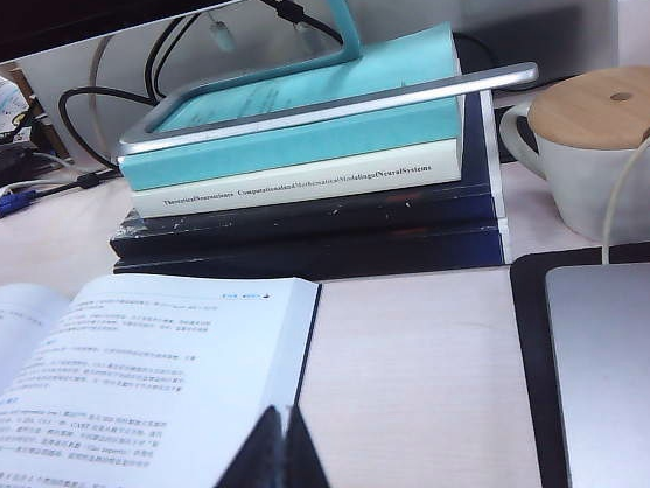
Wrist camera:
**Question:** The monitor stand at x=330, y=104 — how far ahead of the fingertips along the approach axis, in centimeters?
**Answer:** 30.0 centimeters

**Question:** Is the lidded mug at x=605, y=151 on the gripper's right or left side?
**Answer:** Right

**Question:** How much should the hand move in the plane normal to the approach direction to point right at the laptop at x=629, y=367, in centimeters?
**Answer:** Right 13.2 centimeters, down 9.6 centimeters

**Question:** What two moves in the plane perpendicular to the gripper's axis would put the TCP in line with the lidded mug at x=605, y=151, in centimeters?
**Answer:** Right 15.0 centimeters, down 4.4 centimeters

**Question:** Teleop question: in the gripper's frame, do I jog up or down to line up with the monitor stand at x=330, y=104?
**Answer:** Down

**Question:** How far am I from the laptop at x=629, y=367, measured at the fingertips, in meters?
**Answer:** 0.191 meters

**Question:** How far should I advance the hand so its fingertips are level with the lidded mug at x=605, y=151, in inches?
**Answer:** 8.0 inches

